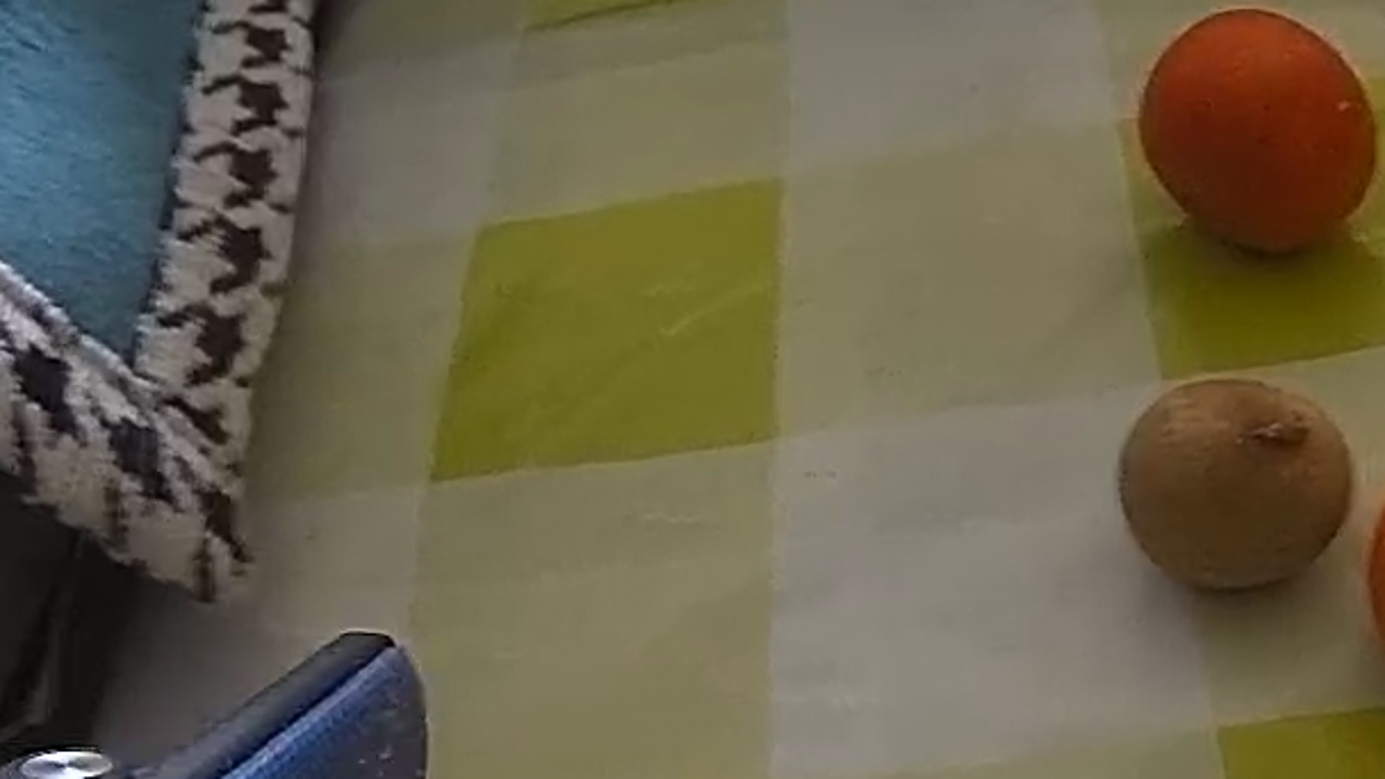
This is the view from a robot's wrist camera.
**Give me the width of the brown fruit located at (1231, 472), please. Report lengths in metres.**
0.029 metres.

